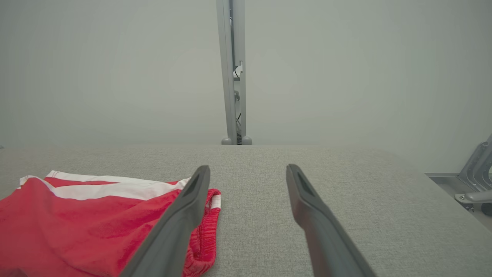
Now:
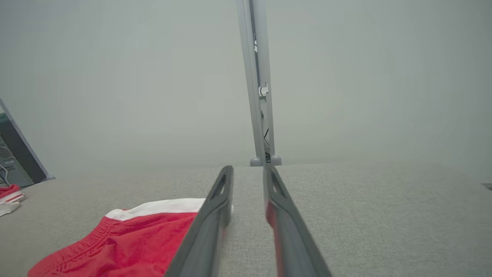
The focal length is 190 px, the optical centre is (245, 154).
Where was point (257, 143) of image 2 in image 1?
[229, 124]
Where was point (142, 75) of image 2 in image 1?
[106, 40]
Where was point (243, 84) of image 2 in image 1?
[217, 62]
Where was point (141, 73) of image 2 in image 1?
[106, 37]
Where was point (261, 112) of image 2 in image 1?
[235, 93]
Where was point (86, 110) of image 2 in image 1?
[41, 75]
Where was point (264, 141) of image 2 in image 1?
[237, 122]
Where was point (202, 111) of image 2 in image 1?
[173, 86]
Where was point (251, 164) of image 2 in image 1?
[222, 143]
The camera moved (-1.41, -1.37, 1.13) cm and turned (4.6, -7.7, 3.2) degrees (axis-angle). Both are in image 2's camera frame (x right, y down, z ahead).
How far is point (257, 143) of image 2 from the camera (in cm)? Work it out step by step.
Match in image 1: (229, 124)
Lens distortion: small
Corrected for the turn = (229, 124) rotated by (-4.6, 7.7, -3.2) degrees = (253, 140)
Parallax in x = 253 - 257 = -4 px, too small to triangulate
Estimated depth: about 70.2 cm
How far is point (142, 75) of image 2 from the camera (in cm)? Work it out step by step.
Match in image 1: (106, 40)
Lens distortion: small
Corrected for the turn = (106, 40) rotated by (-4.6, 7.7, -3.2) degrees = (141, 74)
Parallax in x = 141 - 142 = -1 px, too small to triangulate
Estimated depth: about 62.2 cm
